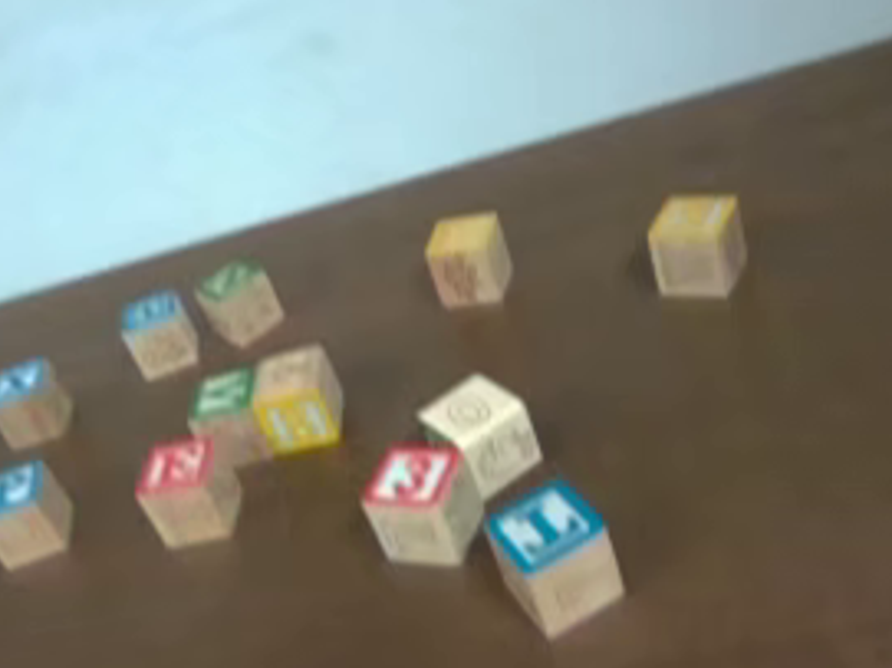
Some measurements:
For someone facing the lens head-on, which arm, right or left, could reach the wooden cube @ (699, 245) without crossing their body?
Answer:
Left.
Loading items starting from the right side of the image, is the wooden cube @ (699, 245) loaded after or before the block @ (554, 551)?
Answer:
Before.
